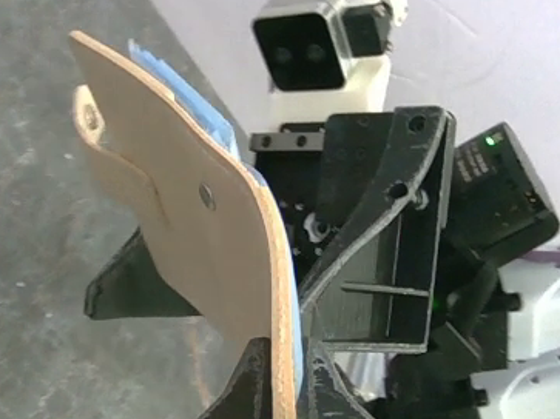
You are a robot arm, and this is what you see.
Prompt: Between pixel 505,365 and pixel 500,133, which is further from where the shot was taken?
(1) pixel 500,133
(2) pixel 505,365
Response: 2

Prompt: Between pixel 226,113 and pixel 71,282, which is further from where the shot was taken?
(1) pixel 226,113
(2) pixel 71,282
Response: 1

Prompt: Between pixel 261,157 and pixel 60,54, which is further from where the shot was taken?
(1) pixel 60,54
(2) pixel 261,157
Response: 1

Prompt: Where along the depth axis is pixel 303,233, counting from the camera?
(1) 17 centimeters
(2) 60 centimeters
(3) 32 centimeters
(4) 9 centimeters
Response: 3

